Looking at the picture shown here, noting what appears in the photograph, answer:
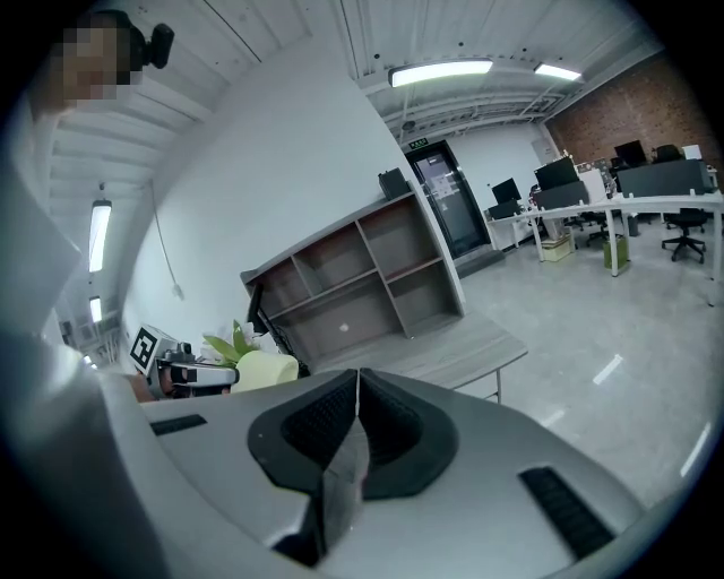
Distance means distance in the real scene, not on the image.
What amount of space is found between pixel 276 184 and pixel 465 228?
3.094m

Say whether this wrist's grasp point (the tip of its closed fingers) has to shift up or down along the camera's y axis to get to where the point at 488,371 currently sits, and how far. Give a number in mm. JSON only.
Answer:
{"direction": "down", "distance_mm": 179}

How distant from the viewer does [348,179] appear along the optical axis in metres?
0.639

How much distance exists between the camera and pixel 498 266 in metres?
2.235

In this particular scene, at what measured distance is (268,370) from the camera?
0.213 meters

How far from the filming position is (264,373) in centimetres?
20.9

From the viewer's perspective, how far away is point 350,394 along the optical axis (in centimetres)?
9.6

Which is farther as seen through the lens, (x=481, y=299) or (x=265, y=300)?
(x=481, y=299)

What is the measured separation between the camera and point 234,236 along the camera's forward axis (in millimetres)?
710

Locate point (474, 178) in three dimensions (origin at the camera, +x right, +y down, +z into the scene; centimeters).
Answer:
(187.2, -184.2, 231.9)

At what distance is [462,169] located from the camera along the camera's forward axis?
2333 mm

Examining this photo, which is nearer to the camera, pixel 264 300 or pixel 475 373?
pixel 475 373

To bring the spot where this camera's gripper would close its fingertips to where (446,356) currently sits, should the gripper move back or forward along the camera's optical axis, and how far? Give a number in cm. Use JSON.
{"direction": "forward", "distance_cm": 40.0}

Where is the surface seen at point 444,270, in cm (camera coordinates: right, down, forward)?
(33.3, -6.4, 67.6)

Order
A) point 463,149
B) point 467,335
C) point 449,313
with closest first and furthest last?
point 467,335 → point 449,313 → point 463,149

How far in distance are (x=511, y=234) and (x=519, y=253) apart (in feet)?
1.397

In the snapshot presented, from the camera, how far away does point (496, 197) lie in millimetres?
2074

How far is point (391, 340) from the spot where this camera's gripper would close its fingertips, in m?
0.661

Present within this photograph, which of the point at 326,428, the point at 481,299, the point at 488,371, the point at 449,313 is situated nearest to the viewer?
the point at 326,428

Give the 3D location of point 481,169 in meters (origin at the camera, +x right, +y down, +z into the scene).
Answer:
(1.984, -1.993, 2.220)

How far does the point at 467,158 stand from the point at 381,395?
3.558m

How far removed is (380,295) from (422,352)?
284 millimetres

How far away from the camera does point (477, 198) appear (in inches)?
95.13

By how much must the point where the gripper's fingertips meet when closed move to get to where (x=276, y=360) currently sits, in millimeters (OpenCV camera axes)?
(-125, 59, 121)

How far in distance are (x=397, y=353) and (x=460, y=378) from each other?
27.3 cm

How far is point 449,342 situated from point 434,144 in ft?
11.078

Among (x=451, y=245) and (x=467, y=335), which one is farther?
(x=451, y=245)
